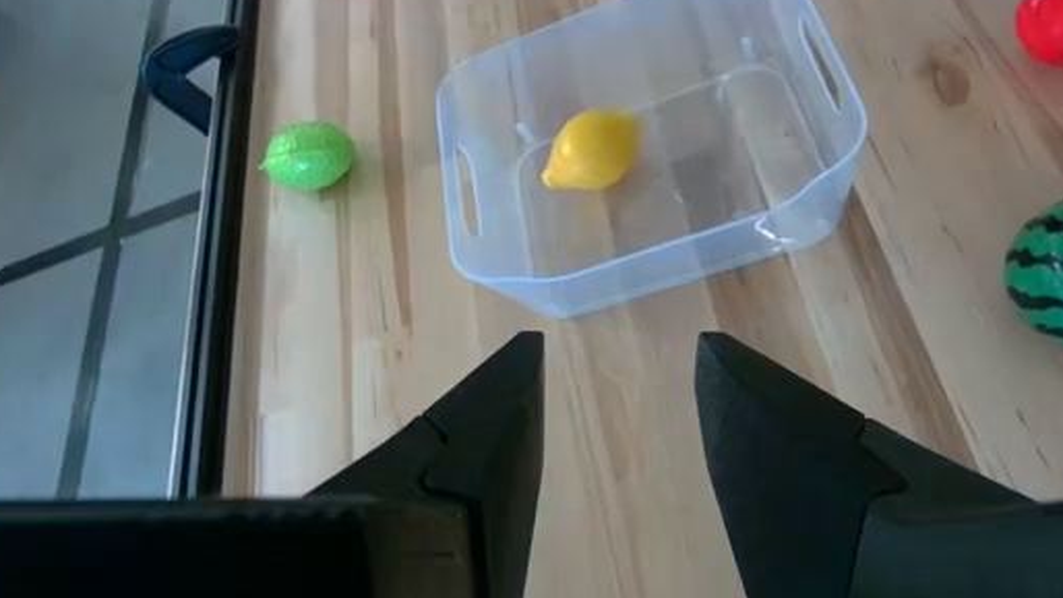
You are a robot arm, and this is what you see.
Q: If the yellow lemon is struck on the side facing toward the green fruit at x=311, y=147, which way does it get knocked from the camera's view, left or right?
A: right
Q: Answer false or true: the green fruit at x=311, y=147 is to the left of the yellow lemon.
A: true
